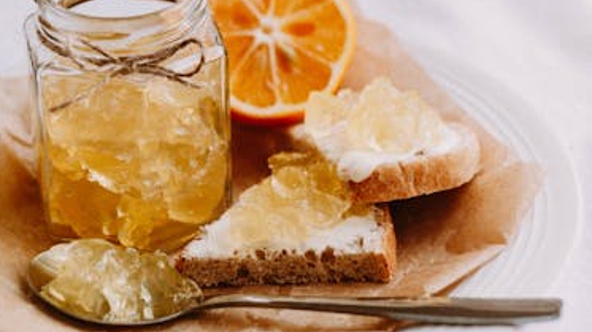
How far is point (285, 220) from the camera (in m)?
0.468
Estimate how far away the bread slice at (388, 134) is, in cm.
48.0
